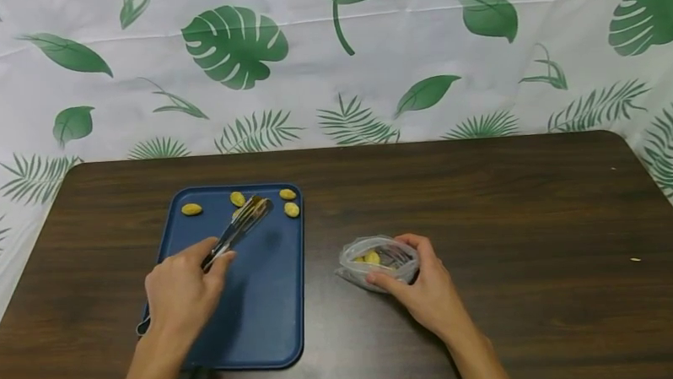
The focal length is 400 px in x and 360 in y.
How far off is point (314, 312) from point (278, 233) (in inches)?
5.63

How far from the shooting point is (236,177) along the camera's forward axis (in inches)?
28.08

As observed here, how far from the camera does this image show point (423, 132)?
0.736 metres

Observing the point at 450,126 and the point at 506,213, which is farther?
the point at 450,126

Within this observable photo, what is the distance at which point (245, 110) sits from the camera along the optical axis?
66.4 cm

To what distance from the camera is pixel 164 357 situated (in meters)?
0.404

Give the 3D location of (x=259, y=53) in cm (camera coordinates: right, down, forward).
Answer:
(-11.3, -22.2, 57.4)

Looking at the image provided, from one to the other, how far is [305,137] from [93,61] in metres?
0.362

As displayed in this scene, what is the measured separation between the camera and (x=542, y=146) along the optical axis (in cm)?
75.6

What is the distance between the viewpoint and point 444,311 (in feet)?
1.652

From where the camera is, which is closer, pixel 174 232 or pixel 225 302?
pixel 225 302

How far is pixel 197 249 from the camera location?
1.500ft

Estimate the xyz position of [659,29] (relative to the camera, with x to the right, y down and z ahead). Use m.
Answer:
(0.464, -0.257, 0.607)

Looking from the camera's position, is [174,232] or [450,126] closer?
[174,232]

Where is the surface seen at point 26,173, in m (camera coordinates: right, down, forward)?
(-0.515, -0.029, 0.631)

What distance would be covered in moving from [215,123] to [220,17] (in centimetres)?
21.6

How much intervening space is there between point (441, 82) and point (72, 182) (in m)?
0.690

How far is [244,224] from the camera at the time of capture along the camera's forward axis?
1.719 feet

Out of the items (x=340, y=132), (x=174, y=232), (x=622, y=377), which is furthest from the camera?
(x=340, y=132)

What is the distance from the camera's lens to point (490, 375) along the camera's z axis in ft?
1.537

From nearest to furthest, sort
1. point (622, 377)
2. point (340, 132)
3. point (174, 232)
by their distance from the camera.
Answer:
point (622, 377)
point (174, 232)
point (340, 132)

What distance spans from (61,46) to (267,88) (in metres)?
0.303

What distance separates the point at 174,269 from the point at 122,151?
1.313ft
